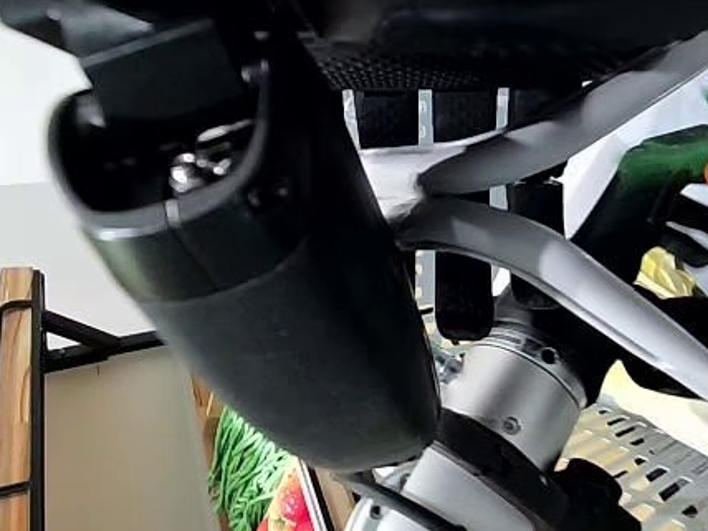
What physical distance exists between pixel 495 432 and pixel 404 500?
0.045m

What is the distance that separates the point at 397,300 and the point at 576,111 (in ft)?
0.200

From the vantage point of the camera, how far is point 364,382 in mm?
73

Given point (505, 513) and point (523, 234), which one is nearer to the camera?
point (523, 234)

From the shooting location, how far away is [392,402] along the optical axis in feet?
0.255

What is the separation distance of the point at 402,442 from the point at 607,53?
0.067 metres

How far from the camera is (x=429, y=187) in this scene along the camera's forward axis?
11.2cm

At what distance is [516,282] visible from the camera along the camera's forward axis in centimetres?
16.3

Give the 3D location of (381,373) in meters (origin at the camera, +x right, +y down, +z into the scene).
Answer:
(0.004, 0.015, 0.073)

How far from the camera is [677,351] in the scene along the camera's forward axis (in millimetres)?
132

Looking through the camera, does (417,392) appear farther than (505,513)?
No

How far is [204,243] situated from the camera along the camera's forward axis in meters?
0.055

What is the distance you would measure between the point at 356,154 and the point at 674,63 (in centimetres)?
7.7

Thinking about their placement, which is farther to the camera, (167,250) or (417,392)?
(417,392)

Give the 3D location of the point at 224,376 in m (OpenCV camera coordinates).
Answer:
(-0.017, 0.015, 0.071)

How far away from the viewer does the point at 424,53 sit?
0.209 feet

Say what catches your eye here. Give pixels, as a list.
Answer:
- handles [586,298]

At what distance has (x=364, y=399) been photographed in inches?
2.96
